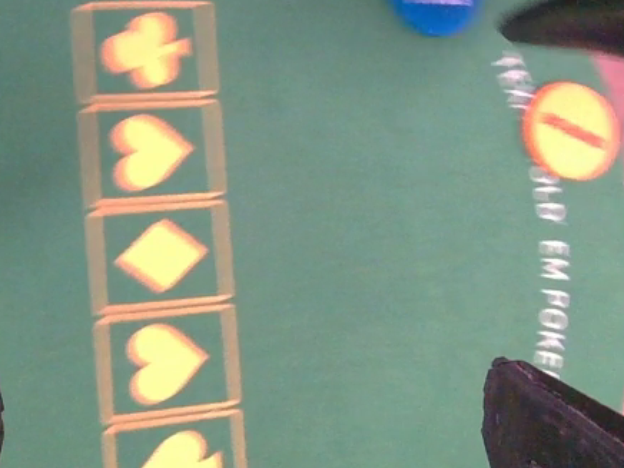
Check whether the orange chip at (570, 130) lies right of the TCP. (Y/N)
Y

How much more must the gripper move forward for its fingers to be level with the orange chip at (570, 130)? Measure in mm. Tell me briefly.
Something like 197 mm.

